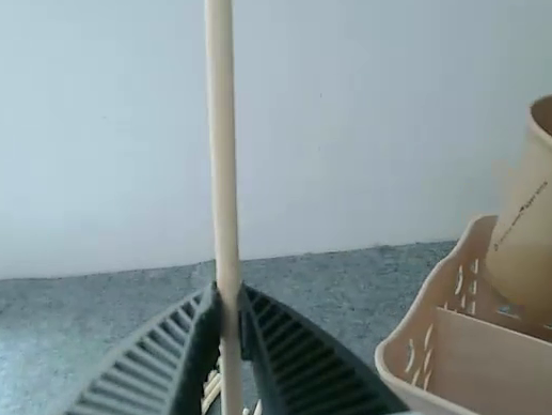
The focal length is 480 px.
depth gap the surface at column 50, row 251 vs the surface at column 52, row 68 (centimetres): 10.6
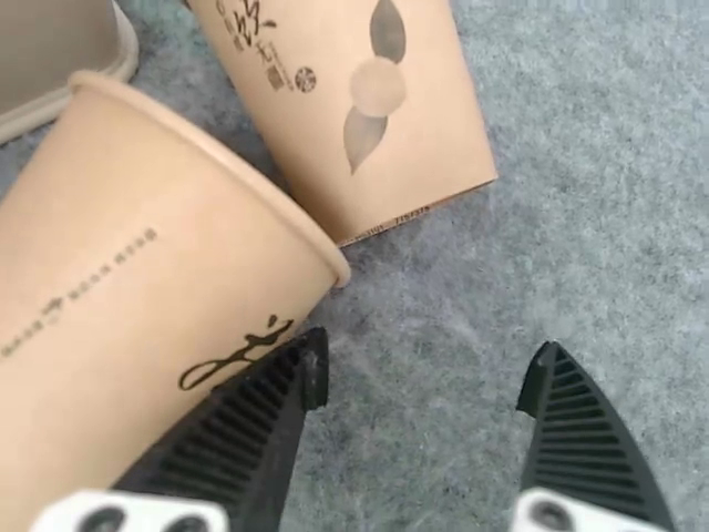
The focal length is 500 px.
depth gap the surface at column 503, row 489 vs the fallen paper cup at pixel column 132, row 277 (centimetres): 7.2
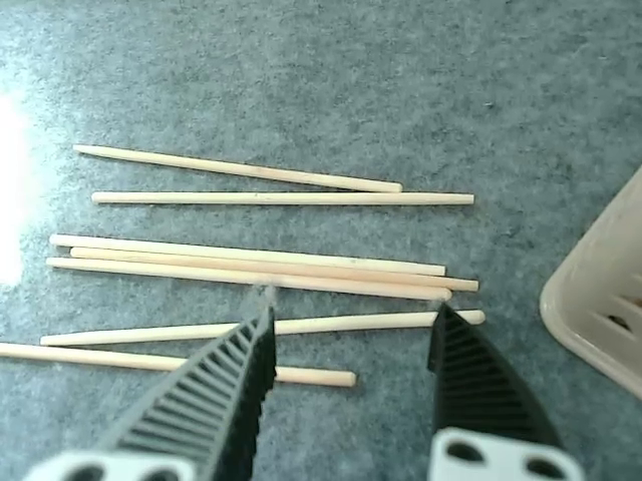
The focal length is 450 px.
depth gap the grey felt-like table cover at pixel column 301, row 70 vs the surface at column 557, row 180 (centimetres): 6.0
